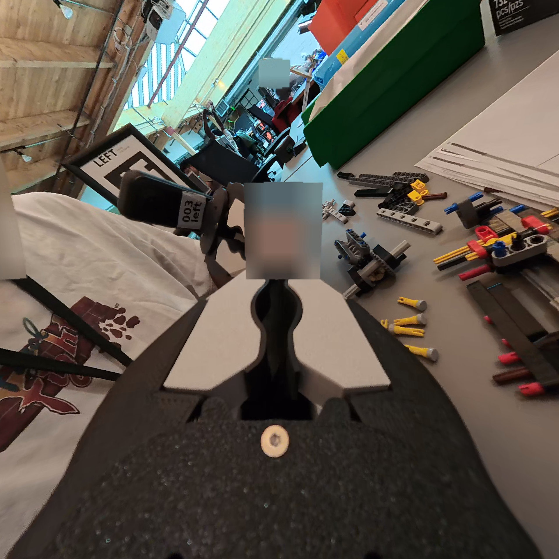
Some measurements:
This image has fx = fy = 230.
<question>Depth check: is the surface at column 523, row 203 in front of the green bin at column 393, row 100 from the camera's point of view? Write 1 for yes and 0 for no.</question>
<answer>1</answer>
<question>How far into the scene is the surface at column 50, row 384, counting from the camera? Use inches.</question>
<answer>8.6 inches</answer>
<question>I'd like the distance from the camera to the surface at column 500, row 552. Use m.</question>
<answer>0.037 meters</answer>
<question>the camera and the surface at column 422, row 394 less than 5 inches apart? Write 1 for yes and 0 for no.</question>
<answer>1</answer>
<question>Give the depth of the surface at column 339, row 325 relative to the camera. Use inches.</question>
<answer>3.3 inches</answer>
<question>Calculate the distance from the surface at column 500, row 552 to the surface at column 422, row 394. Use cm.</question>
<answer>2.8 centimeters</answer>
